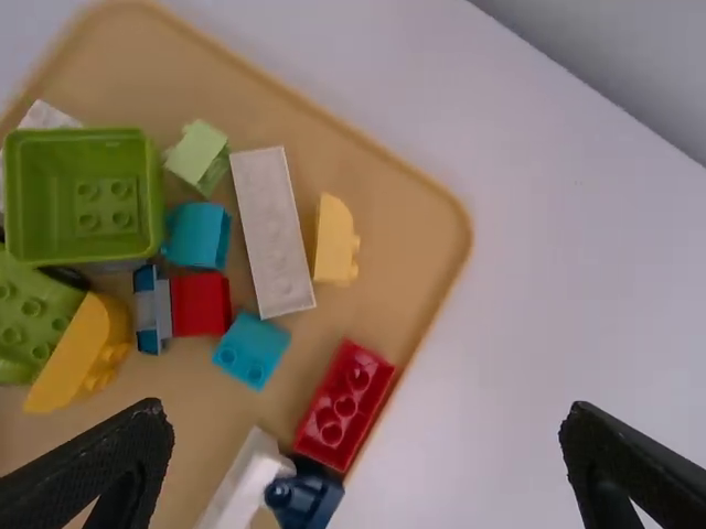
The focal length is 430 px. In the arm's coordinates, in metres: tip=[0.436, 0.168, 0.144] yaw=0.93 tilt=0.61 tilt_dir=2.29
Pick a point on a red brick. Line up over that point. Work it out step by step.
Red brick: at (348, 407)
Going straight down, the gripper lands at: (322, 364)
Offset right in the picture ≈ 0.013 m
Offset up in the picture ≈ -0.022 m
Picture right, in the arm's axes = (cos(yaw), sin(yaw)) = (cos(0.93), sin(0.93)) = (0.598, 0.802)
Picture up, in the arm's axes = (-sin(yaw), cos(yaw)) = (-0.802, 0.598)
Move = offset right × picture right + offset up × picture up = 0.013 × (0.598, 0.802) + (-0.022) × (-0.802, 0.598) = (0.025, -0.003) m
Goal = tip + move = (0.436, 0.168) + (0.025, -0.003) = (0.461, 0.165) m
Distance to move = √(0.025² + (-0.003)²) = 0.025 m
Lined up before moving (within 0.02 m)? 0.025 ≥ 0.02, so no
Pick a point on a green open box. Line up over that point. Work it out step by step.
Green open box: at (106, 220)
Going straight down, the gripper lands at: (322, 364)
Offset right in the picture ≈ -0.117 m
Offset up in the picture ≈ 0.078 m
Picture right, in the arm's axes = (cos(yaw), sin(yaw)) = (cos(0.93), sin(0.93)) = (0.598, 0.802)
Picture up, in the arm's axes = (-sin(yaw), cos(yaw)) = (-0.802, 0.598)
Move = offset right × picture right + offset up × picture up = -0.117 × (0.598, 0.802) + 0.078 × (-0.802, 0.598) = (-0.133, -0.047) m
Goal = tip + move = (0.436, 0.168) + (-0.133, -0.047) = (0.303, 0.121) m
Distance to move = √((-0.133)² + (-0.047)²) = 0.141 m
Lined up before moving (within 0.02 m)? 0.141 ≥ 0.02, so no
